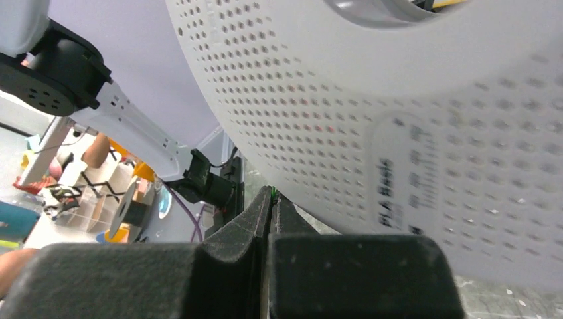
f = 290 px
How far from the camera would you say the surface at (24,117) is, in cm? Round it. around 280cm
For the surface at (13,148) and the surface at (260,296), how much farther from the camera is the first, in cm? Round it. around 261cm
What depth does the camera see the surface at (135,60) at, in cm? Round it. around 70cm
